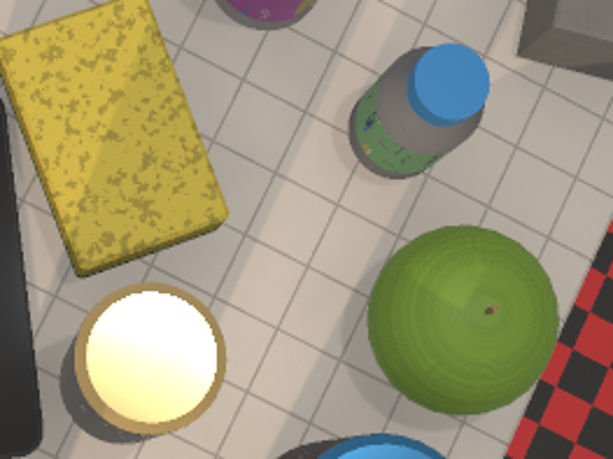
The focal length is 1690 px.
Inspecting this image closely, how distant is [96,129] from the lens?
68.9cm

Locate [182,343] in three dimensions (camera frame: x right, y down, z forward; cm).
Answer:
(-4.3, 3.9, 58.1)

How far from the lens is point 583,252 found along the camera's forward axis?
754 mm

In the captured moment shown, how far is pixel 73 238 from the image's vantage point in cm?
68.1

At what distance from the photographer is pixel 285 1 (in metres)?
0.70

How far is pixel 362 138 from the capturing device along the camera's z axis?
721 millimetres

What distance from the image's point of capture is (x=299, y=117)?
0.74 m

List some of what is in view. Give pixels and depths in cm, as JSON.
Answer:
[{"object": "bottle", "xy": [418, 110], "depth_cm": 66.2}, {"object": "can", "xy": [143, 364], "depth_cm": 57.7}]

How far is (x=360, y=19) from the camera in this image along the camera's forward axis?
75.2 centimetres

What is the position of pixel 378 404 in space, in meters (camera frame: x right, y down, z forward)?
(0.031, 0.075, 0.727)

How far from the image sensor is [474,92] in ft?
2.16
